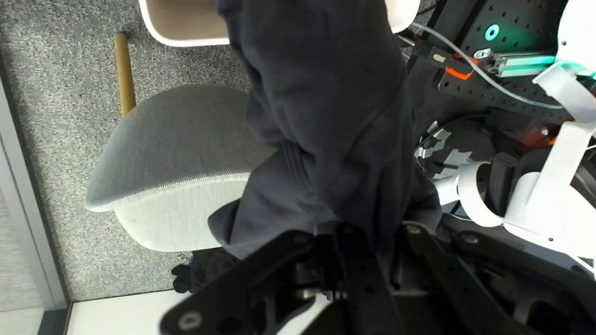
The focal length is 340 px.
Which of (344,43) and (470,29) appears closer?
(344,43)

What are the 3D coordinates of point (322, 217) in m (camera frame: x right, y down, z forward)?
(0.009, 0.021, 0.147)

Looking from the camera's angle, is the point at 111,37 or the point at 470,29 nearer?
the point at 470,29

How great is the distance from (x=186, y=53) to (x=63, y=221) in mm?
873

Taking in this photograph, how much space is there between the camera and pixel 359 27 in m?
0.131

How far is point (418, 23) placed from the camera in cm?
42.0

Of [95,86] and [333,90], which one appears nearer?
[333,90]

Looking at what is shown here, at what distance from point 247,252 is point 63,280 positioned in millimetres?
1818

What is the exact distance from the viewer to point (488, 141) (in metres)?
0.581

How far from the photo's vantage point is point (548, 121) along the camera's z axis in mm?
585

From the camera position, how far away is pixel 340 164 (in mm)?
134

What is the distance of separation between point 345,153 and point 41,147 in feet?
4.510

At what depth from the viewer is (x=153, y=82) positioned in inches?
44.90

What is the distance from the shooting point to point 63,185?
128.2cm

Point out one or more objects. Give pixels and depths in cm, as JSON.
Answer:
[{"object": "chair", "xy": [182, 144], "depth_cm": 53.0}]

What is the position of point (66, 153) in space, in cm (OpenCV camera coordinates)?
(-82.9, -5.5, 120.8)

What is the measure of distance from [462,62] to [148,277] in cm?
177.0

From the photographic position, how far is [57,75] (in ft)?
3.427
